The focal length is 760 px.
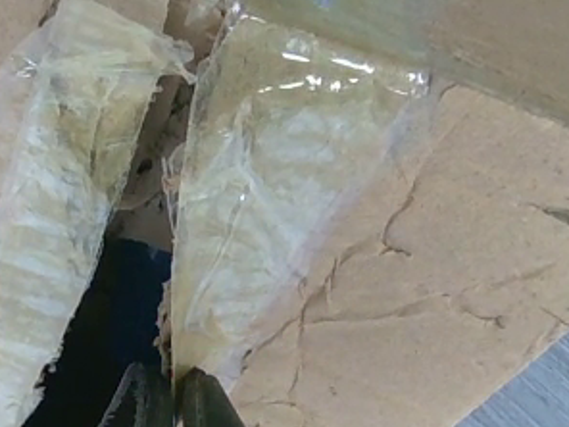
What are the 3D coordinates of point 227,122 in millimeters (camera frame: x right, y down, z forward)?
(-8, -13, 107)

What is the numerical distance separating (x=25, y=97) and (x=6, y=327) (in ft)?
0.148

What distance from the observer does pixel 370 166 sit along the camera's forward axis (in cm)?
11.9

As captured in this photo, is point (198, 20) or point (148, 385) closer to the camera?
point (198, 20)

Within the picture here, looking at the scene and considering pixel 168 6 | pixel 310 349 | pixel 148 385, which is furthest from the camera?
pixel 310 349

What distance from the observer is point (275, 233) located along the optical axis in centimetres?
12.4

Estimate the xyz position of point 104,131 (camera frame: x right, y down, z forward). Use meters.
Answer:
(-0.025, -0.011, 0.106)

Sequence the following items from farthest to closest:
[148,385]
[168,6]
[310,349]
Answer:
[310,349]
[148,385]
[168,6]

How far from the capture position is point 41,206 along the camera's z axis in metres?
0.111

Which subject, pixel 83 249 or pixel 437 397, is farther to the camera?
pixel 437 397

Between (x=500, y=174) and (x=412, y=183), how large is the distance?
0.013m

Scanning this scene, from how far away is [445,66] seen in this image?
111 millimetres

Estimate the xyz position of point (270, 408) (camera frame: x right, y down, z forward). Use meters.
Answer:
(-0.003, 0.042, 0.161)

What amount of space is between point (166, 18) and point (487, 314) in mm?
83

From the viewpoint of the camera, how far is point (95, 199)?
0.110m

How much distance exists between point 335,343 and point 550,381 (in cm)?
21.5

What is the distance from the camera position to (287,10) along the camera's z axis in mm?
102

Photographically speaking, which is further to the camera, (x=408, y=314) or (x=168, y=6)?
(x=408, y=314)

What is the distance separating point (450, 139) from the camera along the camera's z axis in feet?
0.381

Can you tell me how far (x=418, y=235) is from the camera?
13.1 centimetres

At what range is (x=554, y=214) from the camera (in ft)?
0.418

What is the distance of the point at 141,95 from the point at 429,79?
0.040 meters

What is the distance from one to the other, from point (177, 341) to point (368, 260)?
0.036 metres
